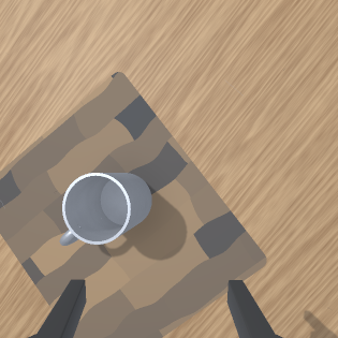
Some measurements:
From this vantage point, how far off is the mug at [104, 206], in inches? 16.9 inches
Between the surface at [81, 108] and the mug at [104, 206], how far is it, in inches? 5.4 inches
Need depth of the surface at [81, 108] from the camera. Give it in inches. 17.3 inches
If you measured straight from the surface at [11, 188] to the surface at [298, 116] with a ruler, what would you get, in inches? 15.7 inches
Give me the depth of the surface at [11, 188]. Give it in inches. 17.8 inches
